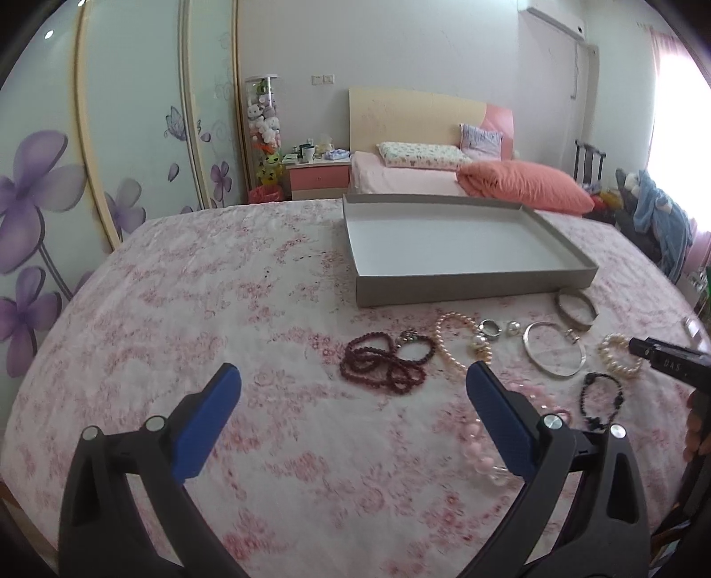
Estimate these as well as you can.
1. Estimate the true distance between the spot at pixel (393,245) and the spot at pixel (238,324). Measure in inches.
My estimate is 8.2 inches.
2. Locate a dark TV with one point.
I can't tell, because I don't see any dark TV.
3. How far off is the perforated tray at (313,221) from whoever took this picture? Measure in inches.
I don't see a perforated tray.
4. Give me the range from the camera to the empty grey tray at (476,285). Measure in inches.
Roughly 9.7 inches from the viewpoint.
